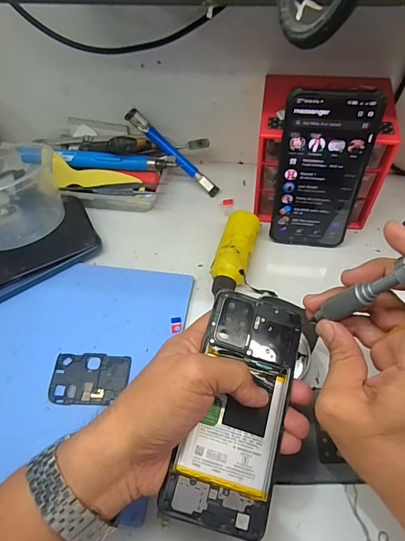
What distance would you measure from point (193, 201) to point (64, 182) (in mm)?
154

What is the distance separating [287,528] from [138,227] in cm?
32.4

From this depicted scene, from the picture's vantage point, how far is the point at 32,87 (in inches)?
18.89

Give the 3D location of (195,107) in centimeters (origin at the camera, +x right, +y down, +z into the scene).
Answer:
(-0.8, -19.1, 44.9)

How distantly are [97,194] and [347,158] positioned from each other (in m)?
0.271

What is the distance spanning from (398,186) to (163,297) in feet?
1.039

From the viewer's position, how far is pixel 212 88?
42.8 centimetres

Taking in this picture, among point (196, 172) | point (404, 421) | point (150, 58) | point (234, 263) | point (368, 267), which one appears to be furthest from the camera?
point (196, 172)

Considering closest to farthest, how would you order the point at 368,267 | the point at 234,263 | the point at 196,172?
the point at 368,267
the point at 234,263
the point at 196,172

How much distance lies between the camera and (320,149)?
33.9cm

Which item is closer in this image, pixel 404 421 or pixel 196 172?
pixel 404 421

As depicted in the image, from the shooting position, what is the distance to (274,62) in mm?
397

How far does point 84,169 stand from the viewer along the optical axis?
449 mm

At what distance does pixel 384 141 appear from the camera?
0.340 m

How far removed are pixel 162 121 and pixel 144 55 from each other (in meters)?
0.076

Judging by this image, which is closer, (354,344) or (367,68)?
(354,344)

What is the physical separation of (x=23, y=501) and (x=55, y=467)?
0.084ft

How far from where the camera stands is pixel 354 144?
331 millimetres

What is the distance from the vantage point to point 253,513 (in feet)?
0.817

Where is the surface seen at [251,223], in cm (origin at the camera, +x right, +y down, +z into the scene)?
(5.2, -5.0, 40.5)

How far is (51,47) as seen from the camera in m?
0.436

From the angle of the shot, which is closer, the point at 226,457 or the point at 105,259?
the point at 226,457

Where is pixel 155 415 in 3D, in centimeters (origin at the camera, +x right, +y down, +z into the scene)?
(-2.8, 8.5, 22.6)
